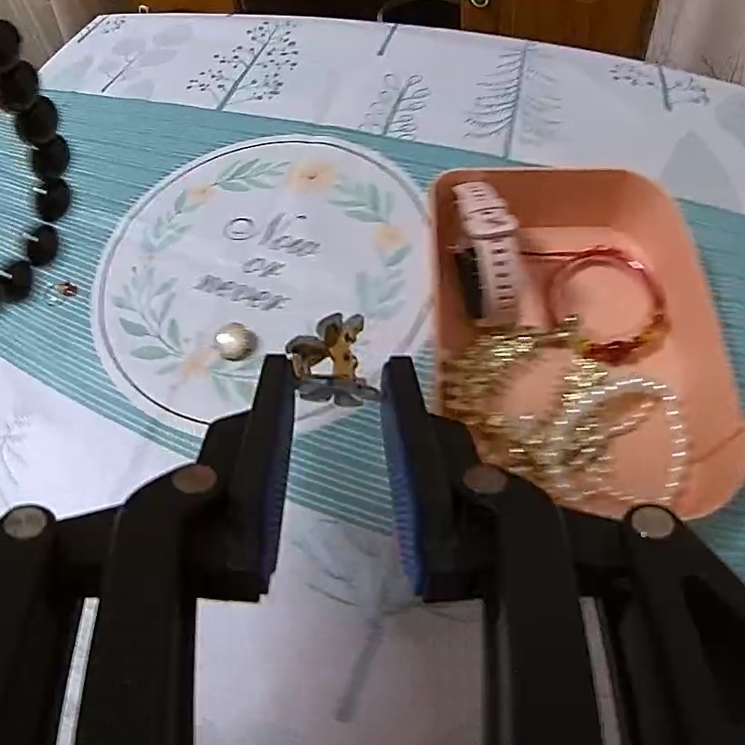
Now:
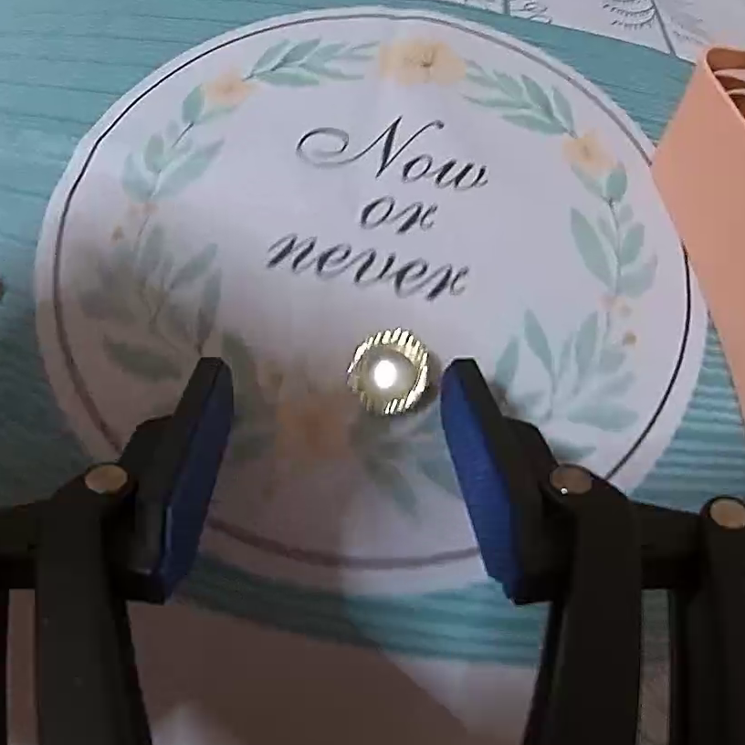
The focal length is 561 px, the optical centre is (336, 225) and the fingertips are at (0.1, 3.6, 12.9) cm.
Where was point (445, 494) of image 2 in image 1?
[241, 397]
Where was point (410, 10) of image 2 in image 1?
[319, 136]
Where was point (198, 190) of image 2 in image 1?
[174, 250]
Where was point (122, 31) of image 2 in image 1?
[153, 147]
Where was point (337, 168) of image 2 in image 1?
[242, 241]
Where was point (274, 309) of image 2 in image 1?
[193, 309]
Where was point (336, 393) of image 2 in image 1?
[208, 348]
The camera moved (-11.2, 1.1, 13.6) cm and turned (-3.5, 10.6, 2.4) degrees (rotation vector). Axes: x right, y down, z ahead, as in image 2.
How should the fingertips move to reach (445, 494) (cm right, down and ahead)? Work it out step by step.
Match in image 1: (241, 397)
Lens distortion: large, but it has little effect on this depth
With the camera's turn undone = (241, 397) rotated by (3.5, -10.6, -2.4) degrees = (139, 374)
Shift in x = 139 - 445 = -306 px
Pixels from centre = 139 - 336 = -197 px
Depth = (focal length × move right - pixels from centre × move ahead) / shift = (561 × (-11.2) - (-197) × 13.6) / (-306) = (-6283.2 - (-2679.2)) / (-306) = -3604 / (-306) = 11.8 cm
Right of the camera ≈ 2.5 cm
Down from the camera ≈ 6.2 cm
Offset = (right, down, depth) - fingertips = (2.5, 6.2, 11.8) - (0.1, 3.6, 12.9) = (2.4, 2.6, -1.1) cm
Between the fingers? no
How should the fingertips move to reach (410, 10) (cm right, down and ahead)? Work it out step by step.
Match in image 1: (319, 136)
Lens distortion: small
With the camera's turn undone = (319, 136) rotated by (3.5, -10.6, -2.4) degrees = (208, 101)
Shift in x = 208 - 410 = -202 px
Pixels from centre = 208 - 336 = -128 px
Depth = (focal length × move right - pixels from centre × move ahead) / shift = (561 × (-11.2) - (-128) × 13.6) / (-202) = (-6283.2 - (-1740.8)) / (-202) = -4542.4 / (-202) = 22.5 cm
Right of the camera ≈ 3.1 cm
Down from the camera ≈ -9.2 cm
Offset = (right, down, depth) - fingertips = (3.1, -9.2, 22.5) - (0.1, 3.6, 12.9) = (3.0, -12.8, 9.6) cm
Between the fingers? no
